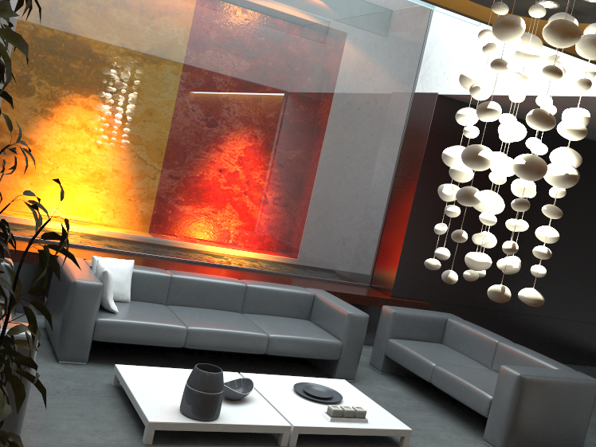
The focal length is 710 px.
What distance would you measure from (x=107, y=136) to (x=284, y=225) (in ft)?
7.29

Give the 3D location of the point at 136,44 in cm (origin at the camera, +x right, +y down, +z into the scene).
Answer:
(-161, -178, 695)

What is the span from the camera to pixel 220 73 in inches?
291

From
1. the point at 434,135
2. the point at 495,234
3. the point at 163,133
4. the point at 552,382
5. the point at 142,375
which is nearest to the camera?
the point at 142,375

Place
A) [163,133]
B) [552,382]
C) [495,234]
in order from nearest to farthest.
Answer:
[552,382], [163,133], [495,234]

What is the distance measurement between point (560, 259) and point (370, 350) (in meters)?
3.11

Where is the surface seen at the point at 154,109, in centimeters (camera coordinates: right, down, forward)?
(-147, -116, 715)

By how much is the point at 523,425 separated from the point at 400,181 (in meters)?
3.55

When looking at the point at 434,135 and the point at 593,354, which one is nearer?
the point at 434,135

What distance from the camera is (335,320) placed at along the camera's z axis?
262 inches

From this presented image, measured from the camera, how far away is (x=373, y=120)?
8.31 meters

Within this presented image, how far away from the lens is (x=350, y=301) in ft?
26.0

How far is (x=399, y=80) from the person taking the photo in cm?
838

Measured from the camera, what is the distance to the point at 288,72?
25.3 feet

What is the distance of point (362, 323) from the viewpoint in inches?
258

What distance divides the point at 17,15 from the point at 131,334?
492 cm

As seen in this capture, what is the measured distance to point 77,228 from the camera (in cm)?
701

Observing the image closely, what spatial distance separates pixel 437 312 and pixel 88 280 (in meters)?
3.74

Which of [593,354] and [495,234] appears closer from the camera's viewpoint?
[495,234]

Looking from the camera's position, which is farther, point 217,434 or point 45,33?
point 45,33

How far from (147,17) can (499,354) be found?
4713 mm

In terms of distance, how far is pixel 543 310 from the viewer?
9.40 meters

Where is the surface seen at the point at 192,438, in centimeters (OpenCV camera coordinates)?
(-69, 140, 461)
